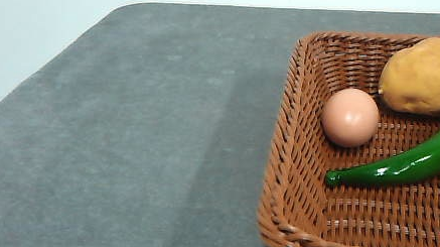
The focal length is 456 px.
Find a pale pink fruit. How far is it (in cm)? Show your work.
Position in the image: (350, 117)
Edge pixels: (341, 91), (359, 146)
Apparent size = sqrt((359 - 341)**2 + (146 - 91)**2) = 58 px
Actual size ~ 4.5 cm
Depth = focal length * actual size / apparent size = 456 * 4.5 / 58 = 35.4 cm
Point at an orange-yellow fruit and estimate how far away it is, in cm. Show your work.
Position in the image: (434, 77)
Edge pixels: (434, 37), (434, 113)
Apparent size = 113 - 37 = 76 px
Actual size ~ 6.4 cm
Depth = focal length * actual size / apparent size = 456 * 6.4 / 76 = 38.4 cm
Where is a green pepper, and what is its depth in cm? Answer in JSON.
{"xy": [423, 153], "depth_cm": 31.2}
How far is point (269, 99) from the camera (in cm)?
45.4
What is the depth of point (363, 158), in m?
0.350
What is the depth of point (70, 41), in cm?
75.4
